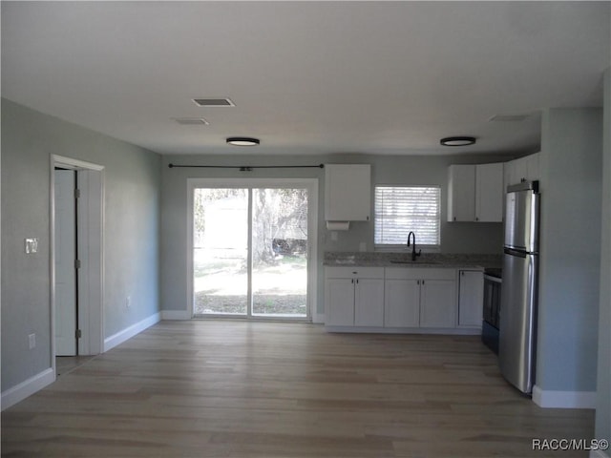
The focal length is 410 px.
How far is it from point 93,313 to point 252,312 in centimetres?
223

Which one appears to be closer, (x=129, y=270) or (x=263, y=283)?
(x=129, y=270)

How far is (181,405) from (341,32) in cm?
292

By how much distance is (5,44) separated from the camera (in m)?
2.14

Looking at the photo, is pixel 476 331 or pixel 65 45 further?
pixel 476 331

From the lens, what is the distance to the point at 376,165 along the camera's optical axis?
5.83 m

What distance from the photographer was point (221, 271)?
239 inches

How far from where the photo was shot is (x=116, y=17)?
187cm

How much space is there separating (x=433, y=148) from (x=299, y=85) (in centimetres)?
293

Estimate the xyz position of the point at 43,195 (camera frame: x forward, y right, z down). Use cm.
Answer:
(355, -226, -29)

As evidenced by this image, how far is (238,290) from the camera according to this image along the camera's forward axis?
6066 mm

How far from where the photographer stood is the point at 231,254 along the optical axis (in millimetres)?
6055

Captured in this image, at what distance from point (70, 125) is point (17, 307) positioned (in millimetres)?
1740

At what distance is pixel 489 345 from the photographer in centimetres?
477

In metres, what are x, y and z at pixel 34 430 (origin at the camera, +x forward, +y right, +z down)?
(2.87, -1.89, 1.41)

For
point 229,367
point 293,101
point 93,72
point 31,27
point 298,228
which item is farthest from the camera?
point 298,228

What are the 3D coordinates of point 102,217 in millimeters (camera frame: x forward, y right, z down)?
(4449, -2191, -129)

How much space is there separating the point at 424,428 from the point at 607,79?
8.37 ft

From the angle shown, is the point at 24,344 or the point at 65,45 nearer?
the point at 65,45

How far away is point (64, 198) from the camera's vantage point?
4391 mm

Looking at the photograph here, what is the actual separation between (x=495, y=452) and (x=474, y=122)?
2700 millimetres

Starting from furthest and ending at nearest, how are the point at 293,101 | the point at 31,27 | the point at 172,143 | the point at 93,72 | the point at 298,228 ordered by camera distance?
the point at 298,228, the point at 172,143, the point at 293,101, the point at 93,72, the point at 31,27

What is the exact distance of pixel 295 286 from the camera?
6.00m
